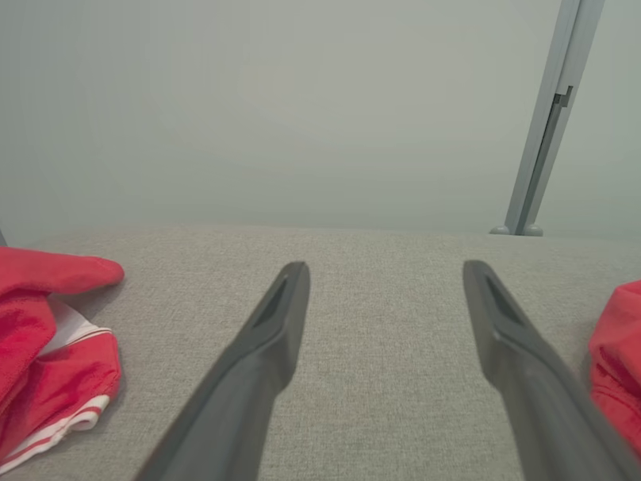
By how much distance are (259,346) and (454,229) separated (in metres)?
0.693

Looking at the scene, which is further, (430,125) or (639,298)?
(430,125)

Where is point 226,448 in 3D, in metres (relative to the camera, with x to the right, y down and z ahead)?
(-0.014, 0.032, 0.063)

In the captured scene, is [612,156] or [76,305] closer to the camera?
[76,305]

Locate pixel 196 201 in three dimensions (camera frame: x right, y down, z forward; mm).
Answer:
(-214, -69, 741)

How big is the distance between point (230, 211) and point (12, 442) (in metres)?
0.557

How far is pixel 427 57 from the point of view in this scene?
588mm

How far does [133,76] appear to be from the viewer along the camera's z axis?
2.123 feet

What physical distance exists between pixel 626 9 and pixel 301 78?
0.521 metres

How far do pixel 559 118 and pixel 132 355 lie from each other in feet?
2.285

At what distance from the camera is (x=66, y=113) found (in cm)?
68.4

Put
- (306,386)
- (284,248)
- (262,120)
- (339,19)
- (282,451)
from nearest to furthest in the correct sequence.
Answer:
1. (282,451)
2. (306,386)
3. (284,248)
4. (339,19)
5. (262,120)

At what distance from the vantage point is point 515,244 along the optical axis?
1.310 ft

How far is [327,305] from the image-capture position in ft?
0.997

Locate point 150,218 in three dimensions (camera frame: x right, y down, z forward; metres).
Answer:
(-0.299, -0.039, 0.764)

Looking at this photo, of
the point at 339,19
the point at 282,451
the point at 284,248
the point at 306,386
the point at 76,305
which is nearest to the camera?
the point at 282,451

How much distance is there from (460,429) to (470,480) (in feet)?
0.091

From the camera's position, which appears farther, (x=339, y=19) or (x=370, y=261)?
(x=339, y=19)

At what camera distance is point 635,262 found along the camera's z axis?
36.1 cm

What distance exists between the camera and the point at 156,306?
31.4 centimetres

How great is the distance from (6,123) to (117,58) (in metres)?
0.224

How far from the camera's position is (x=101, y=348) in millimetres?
253

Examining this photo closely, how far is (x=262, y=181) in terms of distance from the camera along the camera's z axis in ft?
2.337
